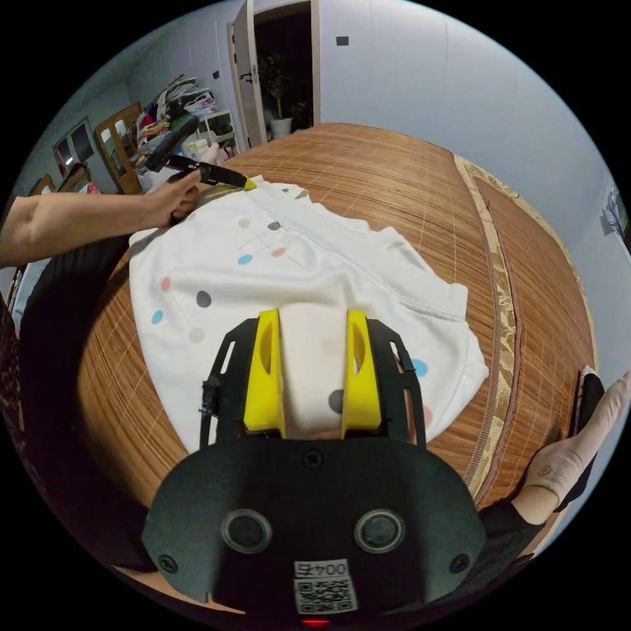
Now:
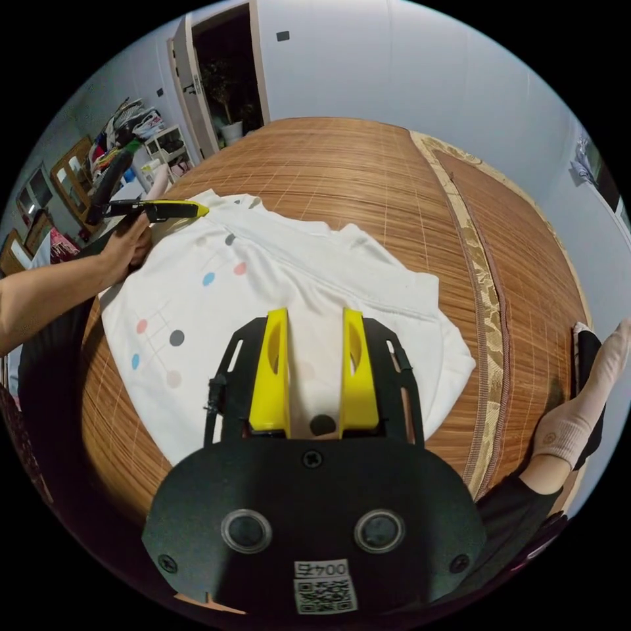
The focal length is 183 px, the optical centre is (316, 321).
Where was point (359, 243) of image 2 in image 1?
[396, 245]
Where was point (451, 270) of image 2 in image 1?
[476, 287]
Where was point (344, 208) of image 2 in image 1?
[385, 213]
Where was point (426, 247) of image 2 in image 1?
[456, 262]
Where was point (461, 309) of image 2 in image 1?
[480, 324]
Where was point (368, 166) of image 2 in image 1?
[411, 180]
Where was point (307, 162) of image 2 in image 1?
[355, 167]
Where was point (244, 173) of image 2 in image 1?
[294, 166]
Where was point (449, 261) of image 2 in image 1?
[475, 279]
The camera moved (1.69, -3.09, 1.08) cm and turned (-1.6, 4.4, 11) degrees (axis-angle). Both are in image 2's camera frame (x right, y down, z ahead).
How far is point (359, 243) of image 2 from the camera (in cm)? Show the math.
Match in image 1: (396, 245)
Lens distortion: too large to triangulate
Depth ≈ 24.2 cm
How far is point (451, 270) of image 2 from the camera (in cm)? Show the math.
Match in image 1: (476, 287)
Lens distortion: too large to triangulate
Depth ≈ 24.9 cm
